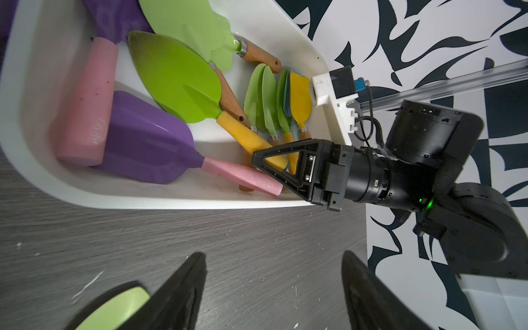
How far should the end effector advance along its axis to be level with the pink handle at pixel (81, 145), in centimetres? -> 6.0 centimetres
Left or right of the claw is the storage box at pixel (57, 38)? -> left
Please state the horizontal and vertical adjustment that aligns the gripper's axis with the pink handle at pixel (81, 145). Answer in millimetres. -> left 135 millimetres, up 37 millimetres
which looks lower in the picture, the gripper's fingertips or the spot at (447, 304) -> the spot at (447, 304)
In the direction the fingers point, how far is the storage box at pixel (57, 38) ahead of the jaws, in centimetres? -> 11.3 centimetres
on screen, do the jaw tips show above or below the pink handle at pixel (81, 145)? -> below
